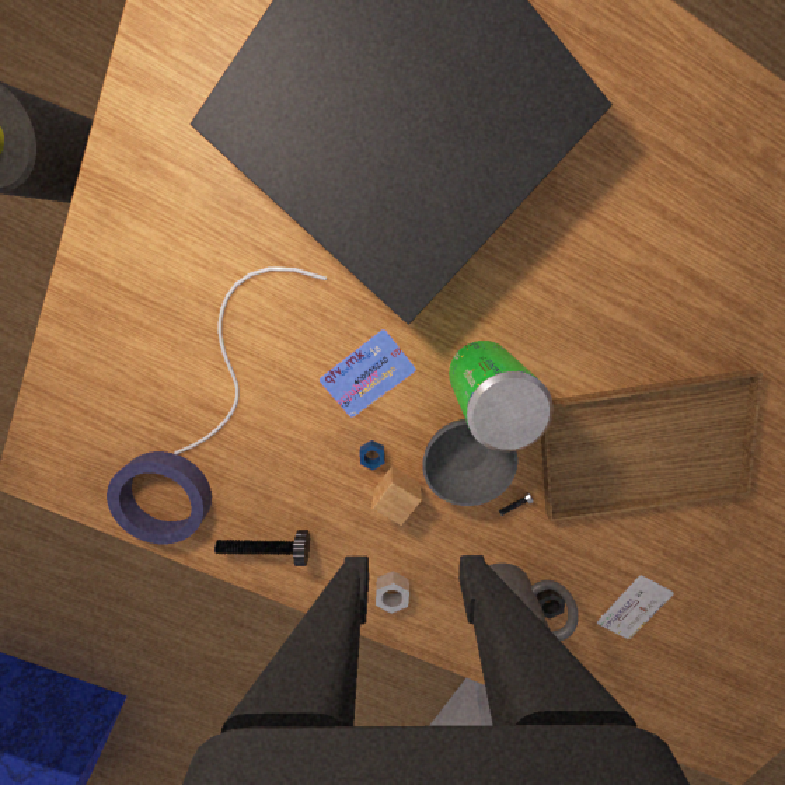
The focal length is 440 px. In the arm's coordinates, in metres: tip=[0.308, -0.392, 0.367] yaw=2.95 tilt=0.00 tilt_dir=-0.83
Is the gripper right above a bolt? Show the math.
Bolt: pixel (516, 503)
Going straight down, the gripper lands at: (399, 356)
Gap right in the image: about 0.130 m
Gap up in the image: about -0.168 m
Image right, in the arm's axes = (cos(yaw), sin(yaw)) = (cos(2.95), sin(2.95)) = (-0.982, 0.190)
Image up, in the arm's axes = (-sin(yaw), cos(yaw)) = (-0.190, -0.982)
Move = gap right * image right + gap up * image up = 0.130 * (-0.982, 0.190) + (-0.168) * (-0.190, -0.982) = (-0.096, 0.190) m
Target = tip + move = (0.308, -0.392) + (-0.096, 0.190) = (0.212, -0.202) m
Length of the move = sqrt((-0.096)^2 + 0.190^2) = 0.213 m
Lined up (within 0.02 m)? 0.213 >= 0.02, so no
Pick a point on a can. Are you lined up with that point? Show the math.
Can: pixel (499, 397)
Going straight down, the gripper lands at: (399, 356)
Gap right in the image: about 0.073 m
Gap up in the image: about -0.002 m
Image right, in the arm's axes = (cos(yaw), sin(yaw)) = (cos(2.95), sin(2.95)) = (-0.982, 0.190)
Image up, in the arm's axes = (-sin(yaw), cos(yaw)) = (-0.190, -0.982)
Move = gap right * image right + gap up * image up = 0.073 * (-0.982, 0.190) + (-0.002) * (-0.190, -0.982) = (-0.071, 0.016) m
Target = tip + move = (0.308, -0.392) + (-0.071, 0.016) = (0.237, -0.376) m
Length of the move = sqrt((-0.071)^2 + 0.016^2) = 0.073 m
Lined up (within 0.02 m)? 0.073 >= 0.02, so no
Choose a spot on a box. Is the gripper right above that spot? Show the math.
Box: pixel (400, 128)
Going straight down, the gripper lands at: (399, 356)
Gap right in the image: about 0.000 m
Gap up in the image: about 0.188 m
Image right, in the arm's axes = (cos(yaw), sin(yaw)) = (cos(2.95), sin(2.95)) = (-0.982, 0.190)
Image up, in the arm's axes = (-sin(yaw), cos(yaw)) = (-0.190, -0.982)
Move = gap right * image right + gap up * image up = 0.000 * (-0.982, 0.190) + 0.188 * (-0.190, -0.982) = (-0.036, -0.185) m
Target = tip + move = (0.308, -0.392) + (-0.036, -0.185) = (0.272, -0.577) m
Length of the move = sqrt((-0.036)^2 + (-0.185)^2) = 0.188 m
Lined up (within 0.02 m)? 0.188 >= 0.02, so no
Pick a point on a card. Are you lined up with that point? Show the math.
Card: pixel (367, 373)
Going straight down, the gripper lands at: (399, 356)
Gap right in the image: about -0.032 m
Gap up in the image: about -0.018 m
Image right, in the arm's axes = (cos(yaw), sin(yaw)) = (cos(2.95), sin(2.95)) = (-0.982, 0.190)
Image up, in the arm's axes = (-sin(yaw), cos(yaw)) = (-0.190, -0.982)
Move = gap right * image right + gap up * image up = -0.032 * (-0.982, 0.190) + (-0.018) * (-0.190, -0.982) = (0.035, 0.012) m
Target = tip + move = (0.308, -0.392) + (0.035, 0.012) = (0.343, -0.380) m
Length of the move = sqrt(0.035^2 + 0.012^2) = 0.037 m
Lined up (within 0.02 m)? 0.037 >= 0.02, so no
